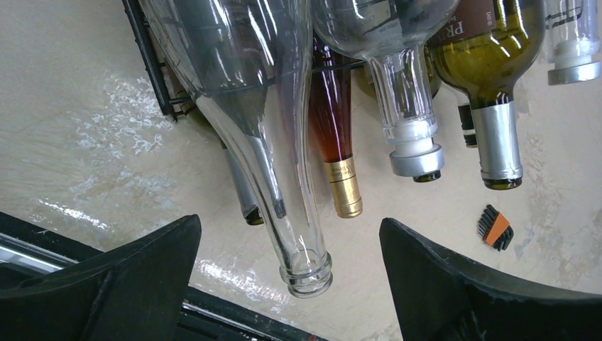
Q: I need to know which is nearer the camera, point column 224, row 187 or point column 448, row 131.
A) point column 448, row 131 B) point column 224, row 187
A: B)
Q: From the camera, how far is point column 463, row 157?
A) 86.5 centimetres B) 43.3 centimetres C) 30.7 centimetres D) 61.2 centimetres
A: B)
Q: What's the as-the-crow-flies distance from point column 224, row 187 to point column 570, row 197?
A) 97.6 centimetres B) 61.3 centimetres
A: B)
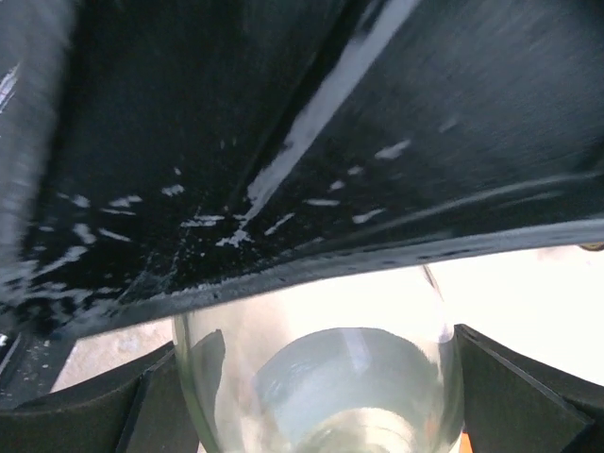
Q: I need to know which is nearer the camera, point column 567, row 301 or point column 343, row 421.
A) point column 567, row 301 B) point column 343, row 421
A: B)
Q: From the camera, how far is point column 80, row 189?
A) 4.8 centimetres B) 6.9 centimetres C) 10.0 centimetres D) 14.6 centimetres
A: A)
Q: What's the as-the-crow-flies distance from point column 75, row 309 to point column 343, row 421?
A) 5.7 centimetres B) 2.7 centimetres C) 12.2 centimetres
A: A)
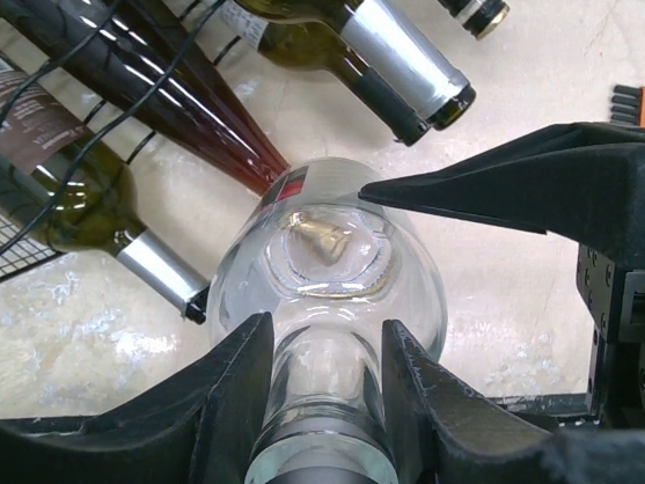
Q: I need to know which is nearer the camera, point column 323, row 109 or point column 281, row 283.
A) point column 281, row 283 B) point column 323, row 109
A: A)
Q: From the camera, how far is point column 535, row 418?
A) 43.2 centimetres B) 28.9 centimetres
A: A)
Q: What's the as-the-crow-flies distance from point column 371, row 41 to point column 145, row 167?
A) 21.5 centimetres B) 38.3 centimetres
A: A)
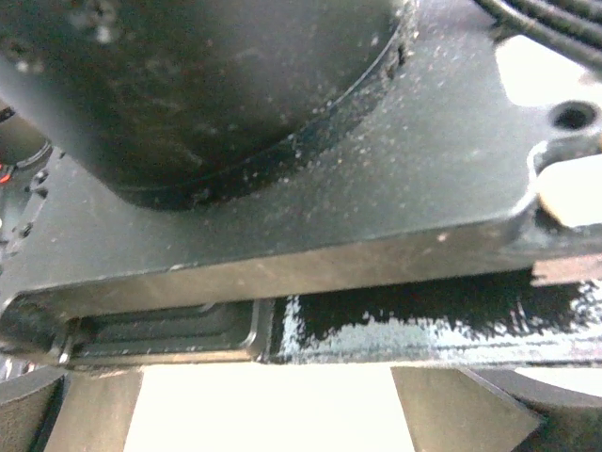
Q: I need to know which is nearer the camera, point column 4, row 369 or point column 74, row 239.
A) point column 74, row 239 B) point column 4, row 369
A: A)
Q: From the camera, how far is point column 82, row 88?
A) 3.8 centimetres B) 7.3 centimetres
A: A)
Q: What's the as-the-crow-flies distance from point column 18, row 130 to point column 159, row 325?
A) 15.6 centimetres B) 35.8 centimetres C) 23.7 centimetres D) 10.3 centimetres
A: B)
